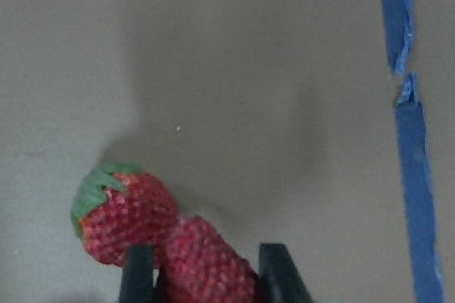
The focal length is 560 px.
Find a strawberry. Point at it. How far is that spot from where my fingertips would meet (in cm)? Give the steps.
Where the fingertips would meet: at (206, 279), depth ≈ 16.0 cm
Strawberry: at (122, 208), depth ≈ 16.5 cm
Ahead = object depth - fingertip depth = 16.5 - 16.0 = 0.5 cm
Right of the fingertips ≈ -2.4 cm
Down from the fingertips ≈ -1.9 cm
Total distance = √(ahead² + right² + down²) = √(0.5² + (-2.4)² + (-1.9)²) = 3.1 cm
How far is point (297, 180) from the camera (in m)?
0.190
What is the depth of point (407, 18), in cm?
18.5
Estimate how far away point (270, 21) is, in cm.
18.7
